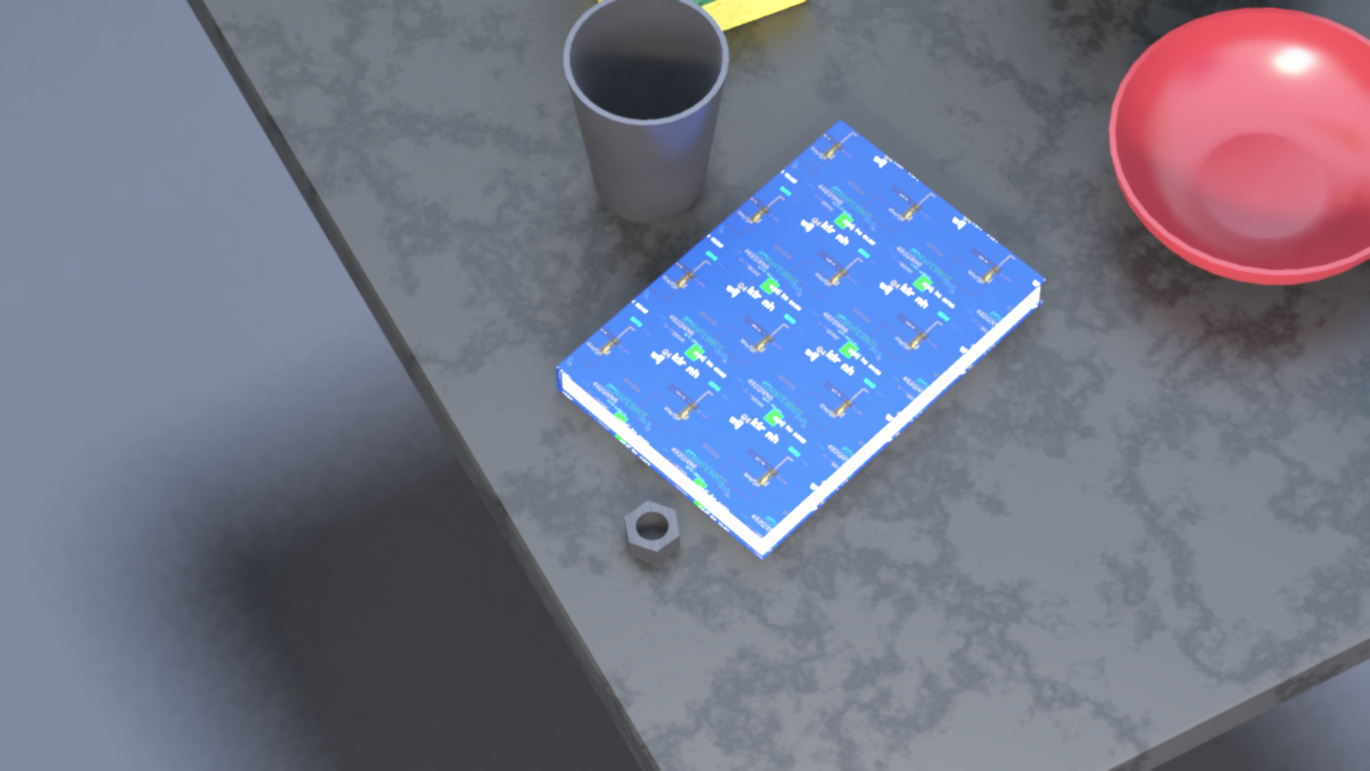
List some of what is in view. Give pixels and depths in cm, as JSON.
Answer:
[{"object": "cup", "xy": [647, 83], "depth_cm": 219.7}, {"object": "nut", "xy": [649, 518], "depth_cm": 210.1}]

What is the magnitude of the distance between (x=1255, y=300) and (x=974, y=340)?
155mm

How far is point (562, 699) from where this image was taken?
2.919 meters

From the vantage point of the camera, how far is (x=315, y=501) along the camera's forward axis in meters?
3.003

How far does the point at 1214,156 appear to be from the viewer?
2215mm

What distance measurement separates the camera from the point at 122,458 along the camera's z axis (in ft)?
9.916

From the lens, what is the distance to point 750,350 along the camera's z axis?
2134mm

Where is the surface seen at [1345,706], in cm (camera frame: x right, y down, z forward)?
(45.8, 22.3, 291.0)

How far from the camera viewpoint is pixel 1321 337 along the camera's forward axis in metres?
2.161

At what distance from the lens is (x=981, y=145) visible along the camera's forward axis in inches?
87.60

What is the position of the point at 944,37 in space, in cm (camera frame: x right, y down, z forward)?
(14.0, -18.8, 226.1)

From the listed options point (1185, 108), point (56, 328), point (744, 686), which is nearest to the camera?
point (744, 686)

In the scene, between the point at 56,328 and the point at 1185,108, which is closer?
the point at 1185,108

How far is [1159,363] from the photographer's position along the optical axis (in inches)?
84.79

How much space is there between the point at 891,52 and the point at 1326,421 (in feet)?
1.039

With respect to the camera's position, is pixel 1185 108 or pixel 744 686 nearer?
pixel 744 686

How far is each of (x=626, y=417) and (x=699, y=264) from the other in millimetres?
98

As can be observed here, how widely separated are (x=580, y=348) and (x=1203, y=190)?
0.343 m
